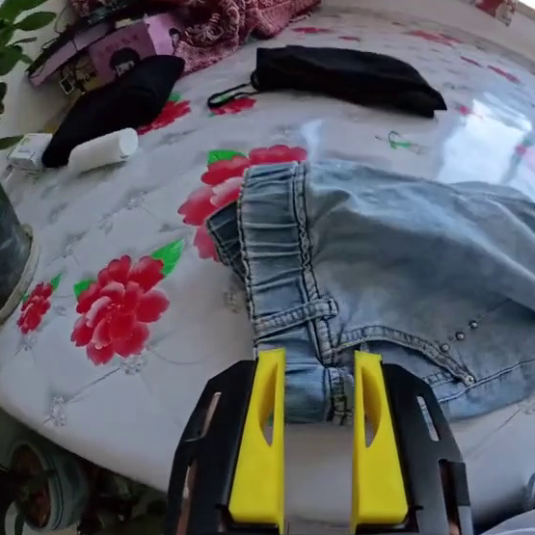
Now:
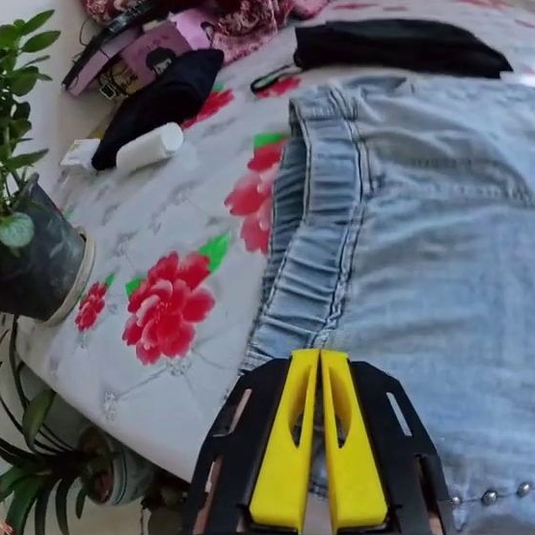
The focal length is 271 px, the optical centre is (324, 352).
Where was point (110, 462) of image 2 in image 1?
[45, 482]
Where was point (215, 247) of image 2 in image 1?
[168, 252]
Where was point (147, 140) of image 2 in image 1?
[104, 141]
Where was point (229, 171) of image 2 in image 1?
[183, 181]
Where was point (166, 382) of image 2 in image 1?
[120, 381]
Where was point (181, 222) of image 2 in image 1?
[134, 226]
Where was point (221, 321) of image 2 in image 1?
[175, 322]
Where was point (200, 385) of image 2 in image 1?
[156, 382]
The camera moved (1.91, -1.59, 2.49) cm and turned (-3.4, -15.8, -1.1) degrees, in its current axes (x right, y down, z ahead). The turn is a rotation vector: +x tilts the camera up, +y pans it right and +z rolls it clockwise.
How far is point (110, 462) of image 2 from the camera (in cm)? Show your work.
Match in image 1: (45, 482)
Lens distortion: too large to triangulate
Depth by eye ≈ 52.1 cm
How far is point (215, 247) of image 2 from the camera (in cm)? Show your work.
Match in image 1: (168, 252)
Lens distortion: too large to triangulate
Depth by eye ≈ 22.9 cm
